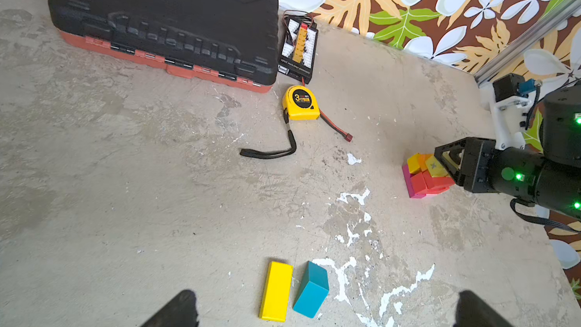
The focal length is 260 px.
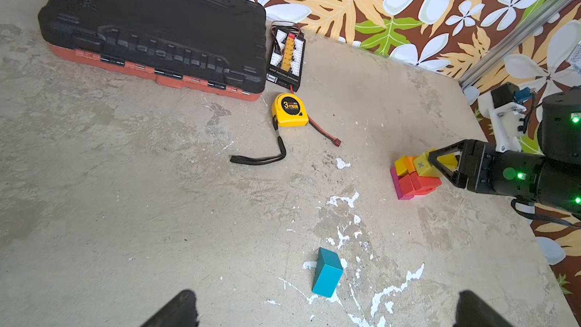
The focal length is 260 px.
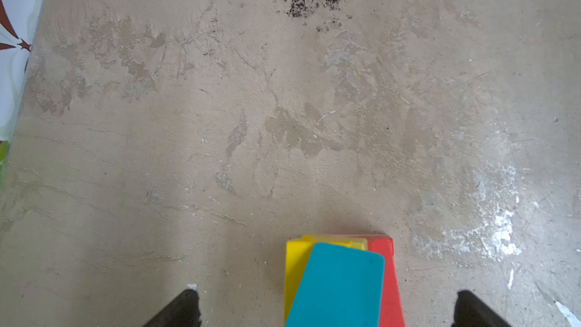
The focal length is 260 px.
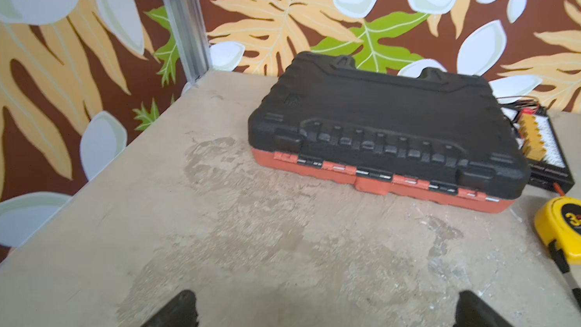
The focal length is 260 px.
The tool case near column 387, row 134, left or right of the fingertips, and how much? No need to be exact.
6 centimetres to the right

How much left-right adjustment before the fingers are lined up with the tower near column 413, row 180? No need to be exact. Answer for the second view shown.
16 centimetres to the right

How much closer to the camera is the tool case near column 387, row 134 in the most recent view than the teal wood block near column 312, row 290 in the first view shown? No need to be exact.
7 centimetres

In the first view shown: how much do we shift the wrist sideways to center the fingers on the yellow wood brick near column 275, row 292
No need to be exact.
6 centimetres to the left

